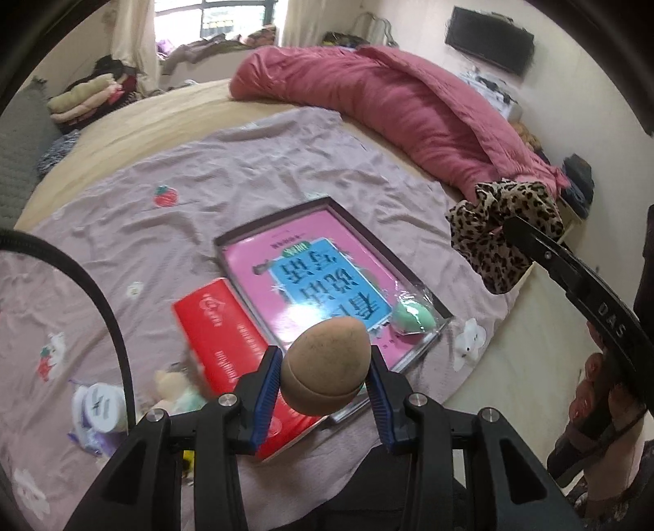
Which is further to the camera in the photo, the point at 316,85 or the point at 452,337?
the point at 316,85

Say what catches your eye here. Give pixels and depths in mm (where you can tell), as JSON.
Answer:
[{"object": "tan egg-shaped makeup sponge", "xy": [325, 364], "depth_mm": 96}, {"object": "dark shallow tray", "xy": [289, 214], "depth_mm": 419}, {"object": "small plush toy", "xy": [175, 388], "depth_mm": 227}, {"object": "red box", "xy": [233, 347], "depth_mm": 213}, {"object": "white roll", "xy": [99, 408]}, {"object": "pink sheet", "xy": [245, 171], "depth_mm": 497}]

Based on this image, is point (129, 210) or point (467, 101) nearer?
point (129, 210)

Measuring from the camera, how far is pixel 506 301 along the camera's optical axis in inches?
16.84

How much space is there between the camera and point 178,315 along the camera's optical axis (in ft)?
0.72

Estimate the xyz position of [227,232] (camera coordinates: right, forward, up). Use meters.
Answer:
(-0.147, 0.357, 0.079)

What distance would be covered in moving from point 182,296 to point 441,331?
37.6 centimetres

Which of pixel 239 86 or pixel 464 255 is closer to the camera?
pixel 464 255

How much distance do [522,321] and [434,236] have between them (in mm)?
998

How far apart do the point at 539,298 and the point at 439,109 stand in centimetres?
126.9

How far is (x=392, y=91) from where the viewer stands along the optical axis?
0.58 m

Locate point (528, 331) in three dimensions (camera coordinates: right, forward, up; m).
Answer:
(1.050, 0.951, -0.241)

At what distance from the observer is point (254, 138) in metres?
0.60

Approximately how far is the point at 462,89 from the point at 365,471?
34.17 inches

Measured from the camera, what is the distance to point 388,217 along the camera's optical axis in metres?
0.46

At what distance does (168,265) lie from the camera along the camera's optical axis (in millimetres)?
347

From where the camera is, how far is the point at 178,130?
0.64 meters

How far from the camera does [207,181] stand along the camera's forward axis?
18.46 inches
